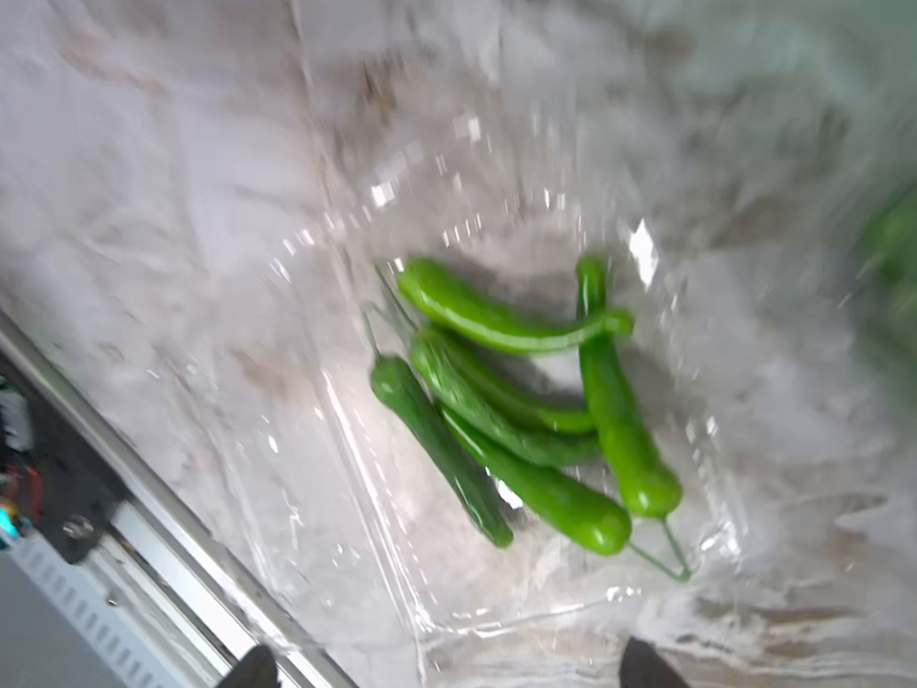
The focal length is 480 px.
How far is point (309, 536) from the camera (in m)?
0.28
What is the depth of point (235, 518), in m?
0.29
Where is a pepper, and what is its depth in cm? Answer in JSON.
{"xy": [443, 298], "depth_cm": 20.8}
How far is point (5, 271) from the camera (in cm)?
30.3
